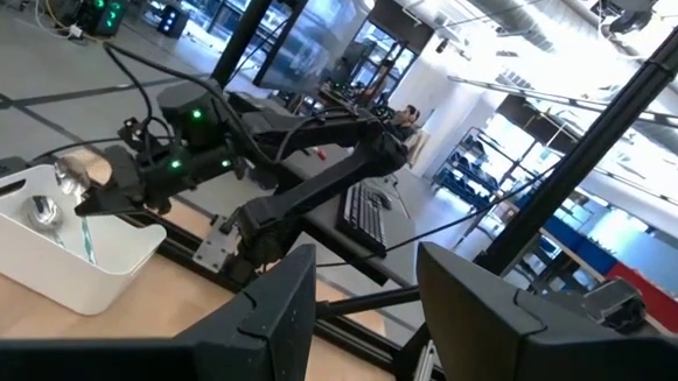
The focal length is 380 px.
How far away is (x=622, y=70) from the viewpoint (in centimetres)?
378.9

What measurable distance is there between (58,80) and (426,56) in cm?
405.0

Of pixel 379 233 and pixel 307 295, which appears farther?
pixel 379 233

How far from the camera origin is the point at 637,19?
325.2cm

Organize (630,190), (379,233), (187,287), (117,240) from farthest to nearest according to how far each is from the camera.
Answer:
(630,190) → (379,233) → (187,287) → (117,240)

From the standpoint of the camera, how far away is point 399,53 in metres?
4.940

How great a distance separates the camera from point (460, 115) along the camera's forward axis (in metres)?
5.068

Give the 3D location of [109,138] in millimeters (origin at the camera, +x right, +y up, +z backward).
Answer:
(-1546, 352, -2479)

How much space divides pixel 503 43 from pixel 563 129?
132.6 centimetres

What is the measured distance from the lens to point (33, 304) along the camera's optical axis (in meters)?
0.425

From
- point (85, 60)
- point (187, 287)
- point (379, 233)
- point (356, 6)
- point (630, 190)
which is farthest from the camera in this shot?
point (630, 190)

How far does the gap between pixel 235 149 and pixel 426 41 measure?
16.340 ft

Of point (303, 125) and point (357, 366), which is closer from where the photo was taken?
point (303, 125)

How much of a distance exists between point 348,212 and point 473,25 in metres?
4.673

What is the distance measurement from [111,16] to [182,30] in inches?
39.36

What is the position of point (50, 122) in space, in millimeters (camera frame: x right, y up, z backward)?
(-1770, 415, -2247)

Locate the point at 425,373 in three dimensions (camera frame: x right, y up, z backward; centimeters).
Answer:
(15.4, -32.7, -67.7)

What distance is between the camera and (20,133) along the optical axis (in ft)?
6.577

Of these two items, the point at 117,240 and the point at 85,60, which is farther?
the point at 85,60

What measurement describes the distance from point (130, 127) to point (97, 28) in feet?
14.247

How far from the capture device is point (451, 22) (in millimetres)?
4850

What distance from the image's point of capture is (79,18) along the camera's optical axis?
369.0 cm

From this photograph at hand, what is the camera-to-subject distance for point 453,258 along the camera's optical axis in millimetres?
94
